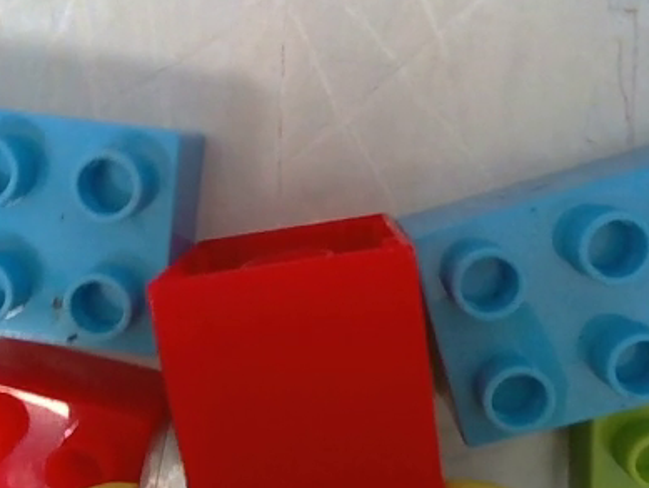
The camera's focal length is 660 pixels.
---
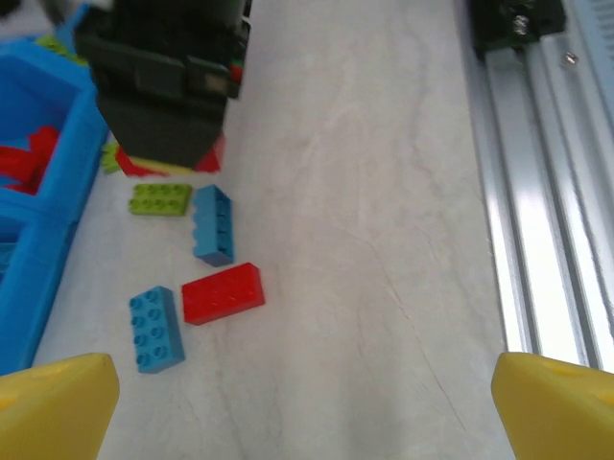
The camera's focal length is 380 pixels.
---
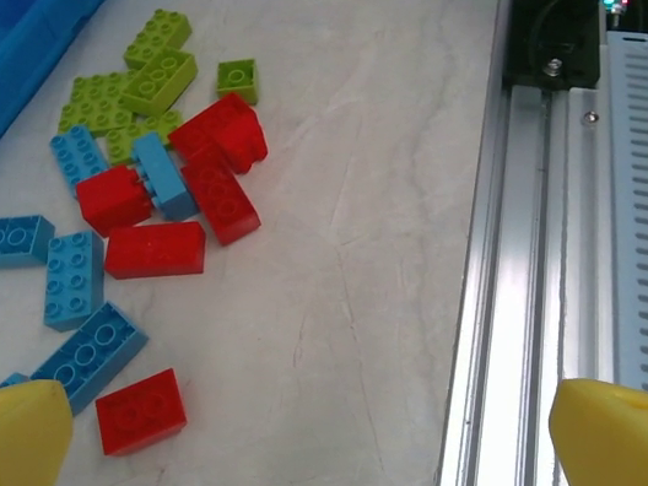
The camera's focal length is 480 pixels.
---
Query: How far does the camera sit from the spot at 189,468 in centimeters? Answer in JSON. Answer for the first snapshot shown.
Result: {"result_cm": 7.9}
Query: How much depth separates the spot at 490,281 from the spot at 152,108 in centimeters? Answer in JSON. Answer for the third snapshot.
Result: {"result_cm": 5.8}
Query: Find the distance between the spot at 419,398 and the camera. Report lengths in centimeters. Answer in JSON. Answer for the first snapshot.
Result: {"result_cm": 7.8}
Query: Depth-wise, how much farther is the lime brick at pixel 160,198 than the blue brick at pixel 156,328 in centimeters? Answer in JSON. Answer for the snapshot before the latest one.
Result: {"result_cm": 6.5}
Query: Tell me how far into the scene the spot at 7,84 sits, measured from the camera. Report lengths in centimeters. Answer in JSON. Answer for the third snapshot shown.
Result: {"result_cm": 37.6}
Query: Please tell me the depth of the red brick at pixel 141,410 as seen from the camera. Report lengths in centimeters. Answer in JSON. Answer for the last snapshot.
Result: {"result_cm": 27.2}
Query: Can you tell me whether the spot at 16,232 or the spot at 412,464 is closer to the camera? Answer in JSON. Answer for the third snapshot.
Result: {"result": "spot at 412,464"}
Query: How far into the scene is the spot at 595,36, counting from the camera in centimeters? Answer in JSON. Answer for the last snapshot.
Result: {"result_cm": 38.6}
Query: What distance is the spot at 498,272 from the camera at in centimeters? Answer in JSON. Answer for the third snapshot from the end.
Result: {"result_cm": 8.9}
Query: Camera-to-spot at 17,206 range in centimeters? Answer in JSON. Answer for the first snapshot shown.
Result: {"result_cm": 8.7}
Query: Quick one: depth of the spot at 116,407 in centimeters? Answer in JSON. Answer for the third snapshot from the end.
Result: {"result_cm": 9.4}
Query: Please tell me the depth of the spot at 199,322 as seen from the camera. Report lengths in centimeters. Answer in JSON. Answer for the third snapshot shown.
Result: {"result_cm": 31.5}
